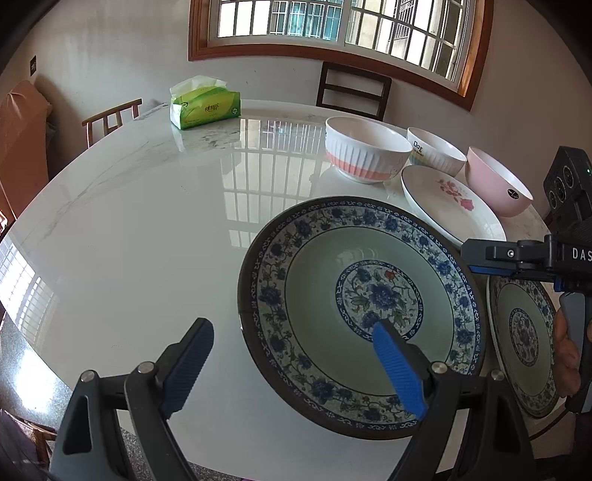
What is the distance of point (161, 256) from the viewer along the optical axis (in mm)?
168

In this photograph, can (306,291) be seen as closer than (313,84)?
Yes

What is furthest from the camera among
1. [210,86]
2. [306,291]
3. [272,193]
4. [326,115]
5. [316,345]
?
[326,115]

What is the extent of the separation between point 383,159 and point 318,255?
13.6 cm

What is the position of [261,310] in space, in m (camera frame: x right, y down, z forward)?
(-0.020, 0.041, 0.131)

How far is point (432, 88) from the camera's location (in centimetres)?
82.8

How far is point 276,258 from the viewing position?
161mm

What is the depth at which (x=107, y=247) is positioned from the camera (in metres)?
0.17

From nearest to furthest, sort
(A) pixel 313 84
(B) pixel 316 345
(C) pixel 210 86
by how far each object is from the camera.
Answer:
(B) pixel 316 345
(C) pixel 210 86
(A) pixel 313 84

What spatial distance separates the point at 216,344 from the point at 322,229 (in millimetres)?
122

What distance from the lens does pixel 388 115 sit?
100.3 cm

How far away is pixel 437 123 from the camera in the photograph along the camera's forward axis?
96.6cm

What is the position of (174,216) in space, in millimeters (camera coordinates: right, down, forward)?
(-118, -25, 201)

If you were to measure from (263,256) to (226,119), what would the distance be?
387 mm

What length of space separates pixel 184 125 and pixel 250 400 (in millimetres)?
444

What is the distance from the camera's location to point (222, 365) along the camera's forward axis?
118mm

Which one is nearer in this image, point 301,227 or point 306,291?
point 306,291

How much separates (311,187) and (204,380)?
0.708ft

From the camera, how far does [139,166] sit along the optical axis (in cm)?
26.9

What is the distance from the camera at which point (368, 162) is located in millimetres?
232

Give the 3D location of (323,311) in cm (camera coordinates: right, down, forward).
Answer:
(1.8, 4.7, 14.6)

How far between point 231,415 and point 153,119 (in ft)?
2.04

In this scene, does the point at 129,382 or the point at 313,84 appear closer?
the point at 129,382
